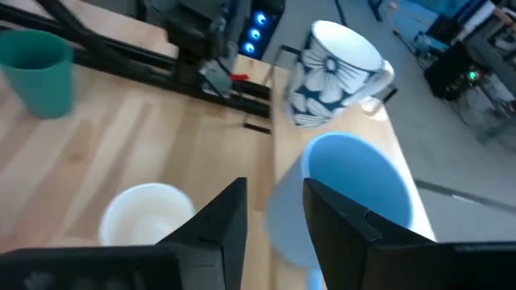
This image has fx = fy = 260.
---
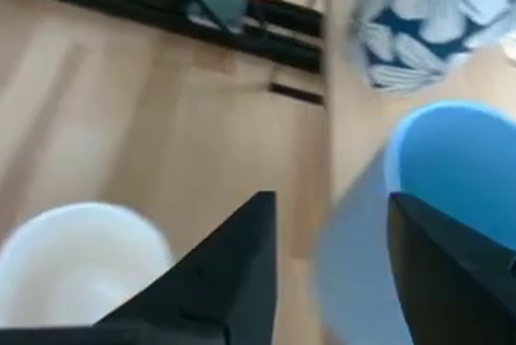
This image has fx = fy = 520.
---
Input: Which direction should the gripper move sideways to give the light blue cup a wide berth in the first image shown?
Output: left
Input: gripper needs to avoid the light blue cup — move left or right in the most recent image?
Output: left
